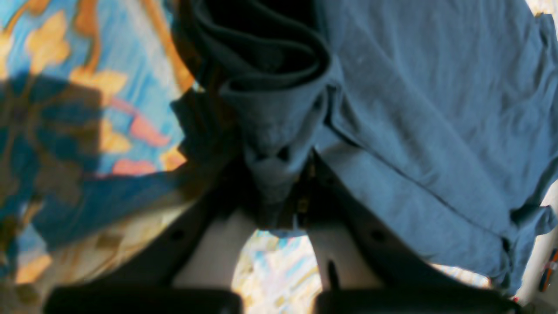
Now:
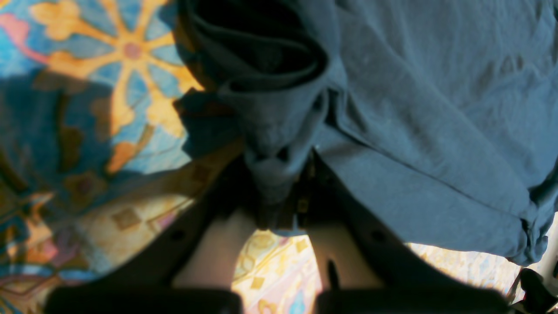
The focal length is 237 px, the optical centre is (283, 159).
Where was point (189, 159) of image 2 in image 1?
moved
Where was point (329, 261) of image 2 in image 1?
on the gripper
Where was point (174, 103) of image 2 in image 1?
moved
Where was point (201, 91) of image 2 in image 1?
moved
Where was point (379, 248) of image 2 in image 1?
on the gripper
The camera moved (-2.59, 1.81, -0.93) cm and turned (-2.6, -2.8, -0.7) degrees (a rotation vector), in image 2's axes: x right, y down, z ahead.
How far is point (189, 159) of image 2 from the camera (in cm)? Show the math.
Match in image 1: it moved, so can't triangulate
Estimated depth ≈ 9.7 cm
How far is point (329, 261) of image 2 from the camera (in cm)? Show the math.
Match in image 1: it moves with the camera, so can't triangulate
Estimated depth ≈ 8.0 cm
